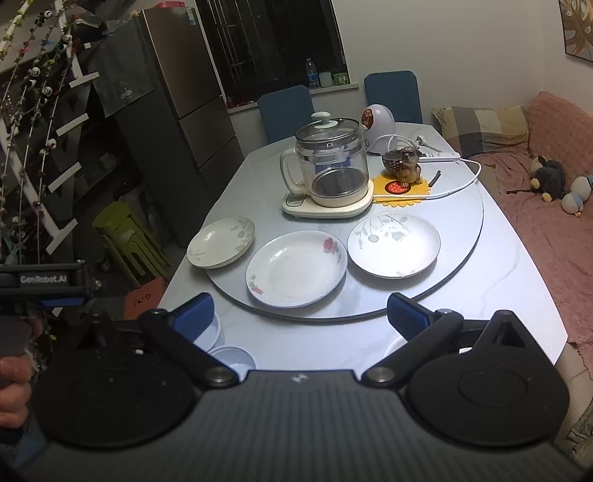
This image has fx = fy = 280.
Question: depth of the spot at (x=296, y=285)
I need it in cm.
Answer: around 49.7 cm

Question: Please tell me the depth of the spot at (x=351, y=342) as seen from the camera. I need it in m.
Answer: around 0.418 m

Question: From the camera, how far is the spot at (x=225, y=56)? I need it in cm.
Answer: around 170.4 cm

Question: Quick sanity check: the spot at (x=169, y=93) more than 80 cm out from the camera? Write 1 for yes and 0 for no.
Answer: 1

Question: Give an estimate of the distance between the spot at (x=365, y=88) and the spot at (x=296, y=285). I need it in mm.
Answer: around 1566 mm

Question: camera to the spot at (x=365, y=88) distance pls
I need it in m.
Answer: around 1.601 m

